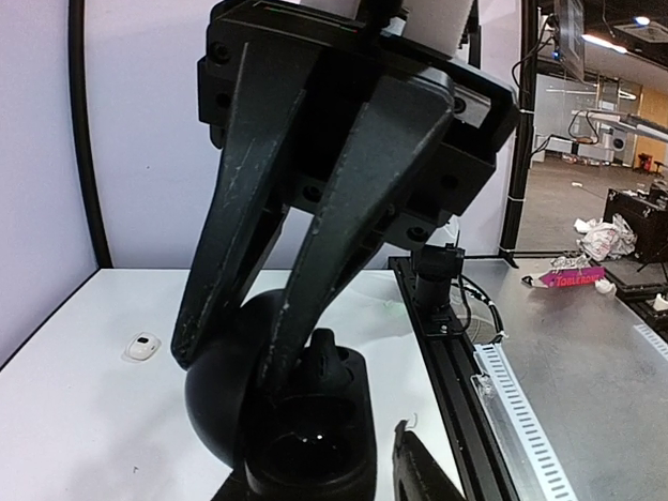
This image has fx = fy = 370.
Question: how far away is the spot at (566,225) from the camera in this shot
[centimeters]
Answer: approximately 318.4 cm

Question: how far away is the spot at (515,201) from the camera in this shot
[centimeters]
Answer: approximately 77.5 cm

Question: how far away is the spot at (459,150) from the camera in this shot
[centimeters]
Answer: approximately 10.9 cm

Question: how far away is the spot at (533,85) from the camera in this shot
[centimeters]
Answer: approximately 65.8 cm

